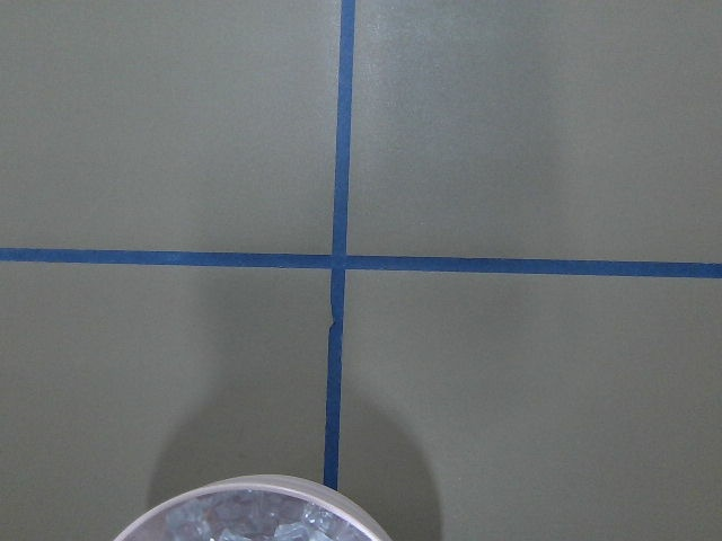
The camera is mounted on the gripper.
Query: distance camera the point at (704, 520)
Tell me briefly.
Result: Around 0.342 m.
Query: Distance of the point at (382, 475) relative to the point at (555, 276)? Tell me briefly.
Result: It's about 0.181 m.
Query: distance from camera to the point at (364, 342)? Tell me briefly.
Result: Estimated at 0.366 m.
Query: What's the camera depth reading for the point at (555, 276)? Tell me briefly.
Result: Roughly 0.358 m from the viewpoint.
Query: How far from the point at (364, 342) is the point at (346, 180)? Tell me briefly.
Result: Straight line: 0.115 m.
